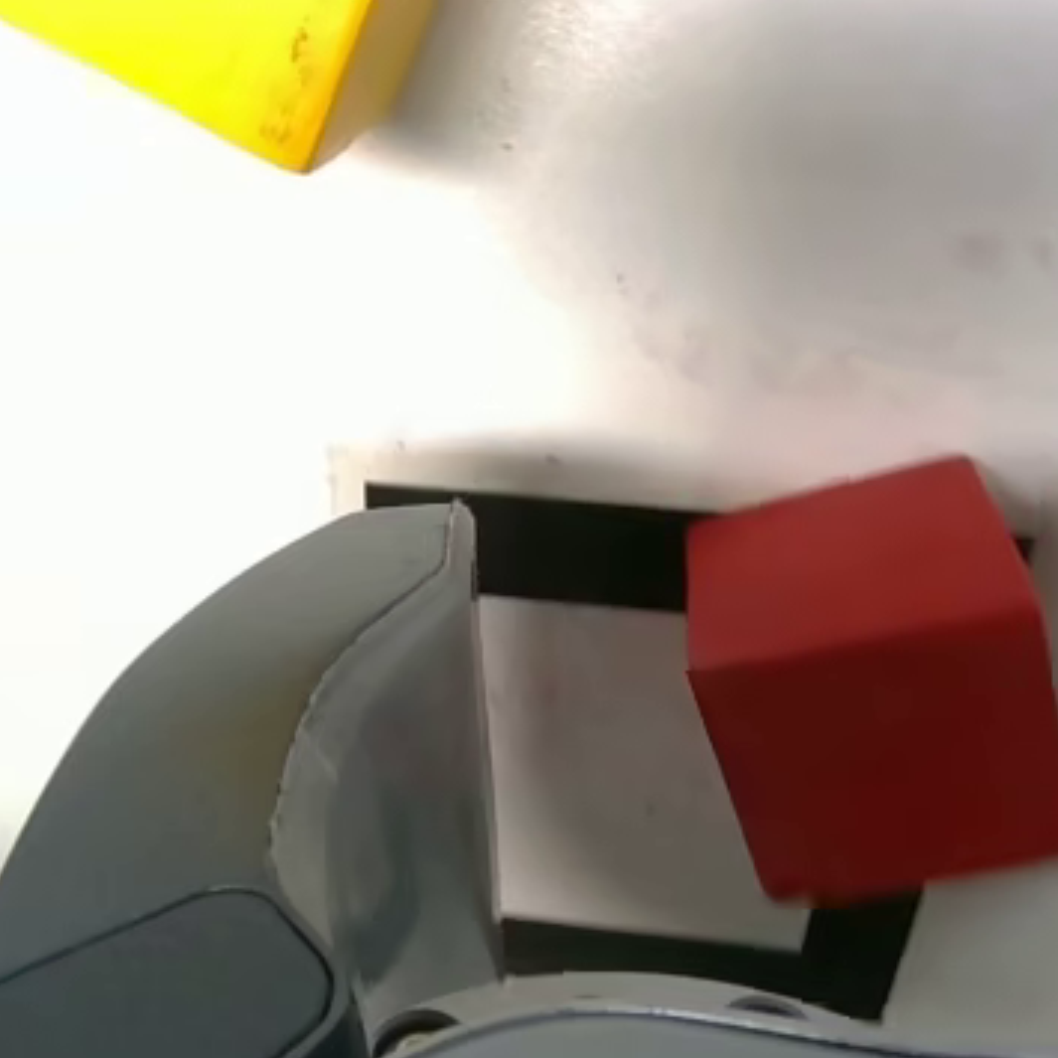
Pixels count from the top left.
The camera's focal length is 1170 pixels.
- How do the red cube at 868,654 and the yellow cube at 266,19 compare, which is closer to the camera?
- the yellow cube
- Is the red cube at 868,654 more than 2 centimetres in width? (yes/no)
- yes
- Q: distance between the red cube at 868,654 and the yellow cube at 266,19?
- 9.2 centimetres
